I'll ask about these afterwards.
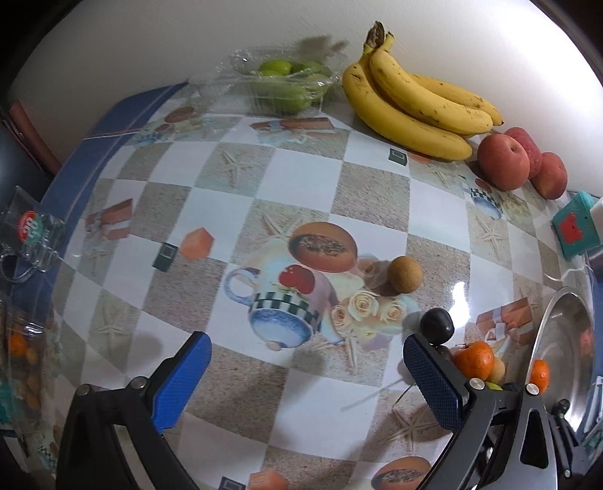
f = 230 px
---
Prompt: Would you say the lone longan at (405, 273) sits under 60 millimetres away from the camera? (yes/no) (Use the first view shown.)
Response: no

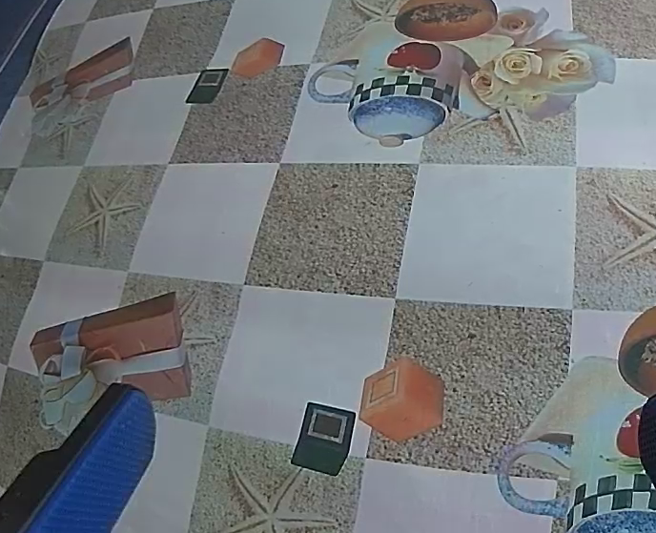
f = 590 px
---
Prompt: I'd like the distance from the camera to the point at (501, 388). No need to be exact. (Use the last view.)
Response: 196 millimetres

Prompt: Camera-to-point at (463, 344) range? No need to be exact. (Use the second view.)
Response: 207 millimetres

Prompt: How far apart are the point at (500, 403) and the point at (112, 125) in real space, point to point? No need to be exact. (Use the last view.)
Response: 265 millimetres

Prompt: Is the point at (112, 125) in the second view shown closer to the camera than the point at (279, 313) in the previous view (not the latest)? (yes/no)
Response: no

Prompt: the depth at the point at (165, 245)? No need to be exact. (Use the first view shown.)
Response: 178 millimetres

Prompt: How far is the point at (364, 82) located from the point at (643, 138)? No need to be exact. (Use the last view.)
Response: 133 millimetres

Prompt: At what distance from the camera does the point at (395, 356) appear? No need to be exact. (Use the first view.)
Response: 149 millimetres

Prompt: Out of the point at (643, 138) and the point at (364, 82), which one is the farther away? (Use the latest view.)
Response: the point at (364, 82)

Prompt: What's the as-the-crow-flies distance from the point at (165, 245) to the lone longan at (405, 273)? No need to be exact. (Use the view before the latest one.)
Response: 196 millimetres

